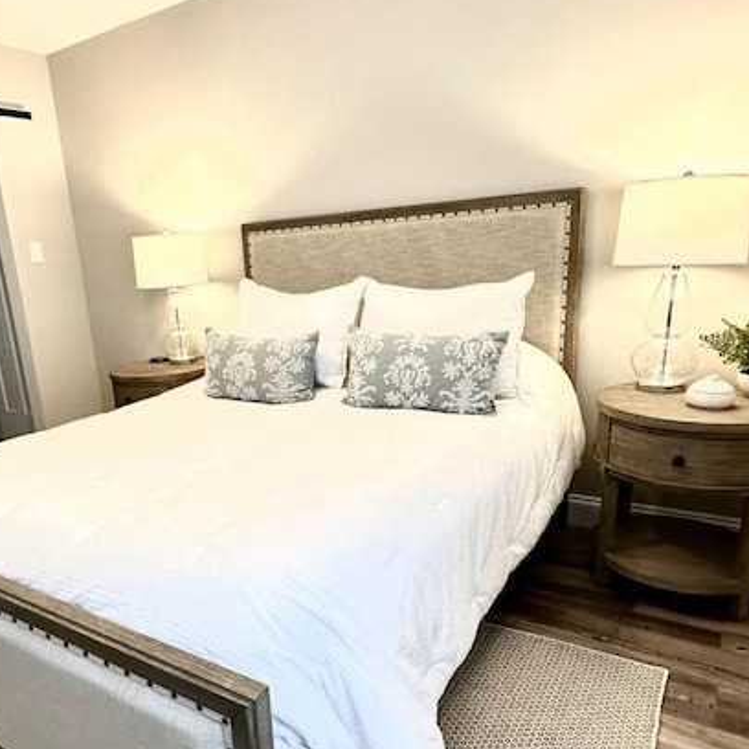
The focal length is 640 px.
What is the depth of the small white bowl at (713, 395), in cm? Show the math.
Opposite edges: (683, 394), (737, 394)
Physical size ≈ 17.4 cm
Apparent size = 737 − 683 = 54 px
Depth = focal length × physical size / apparent size = 640 × 17.4 / 54 = 206.2 cm
